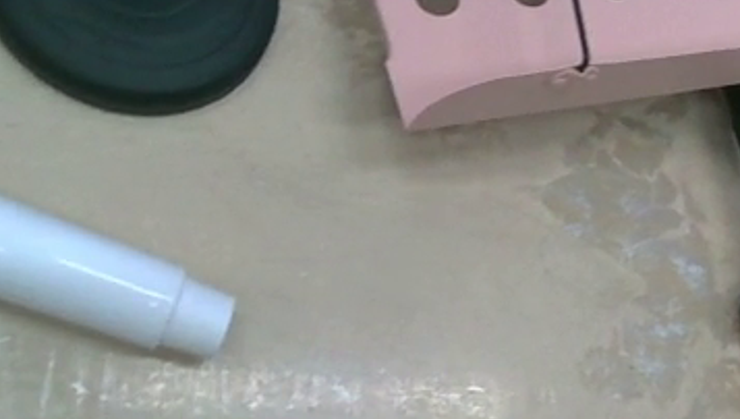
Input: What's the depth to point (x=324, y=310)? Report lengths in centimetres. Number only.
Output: 36.7
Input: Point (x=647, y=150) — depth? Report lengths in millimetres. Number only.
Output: 450
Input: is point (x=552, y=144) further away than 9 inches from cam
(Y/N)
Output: Y.
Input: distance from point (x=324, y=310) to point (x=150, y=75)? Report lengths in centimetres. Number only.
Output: 11.2
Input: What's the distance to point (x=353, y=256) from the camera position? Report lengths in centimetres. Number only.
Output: 37.8
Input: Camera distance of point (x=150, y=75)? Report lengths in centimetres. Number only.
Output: 35.5
